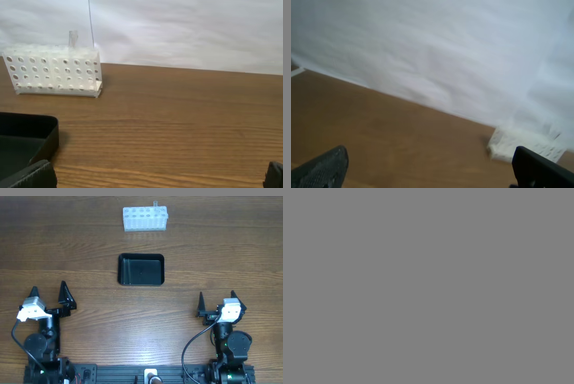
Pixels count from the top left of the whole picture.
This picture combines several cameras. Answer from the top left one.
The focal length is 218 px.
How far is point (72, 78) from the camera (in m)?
0.453
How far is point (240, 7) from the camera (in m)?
0.534
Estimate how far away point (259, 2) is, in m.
0.525
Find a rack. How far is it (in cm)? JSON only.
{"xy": [54, 71], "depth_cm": 44.7}
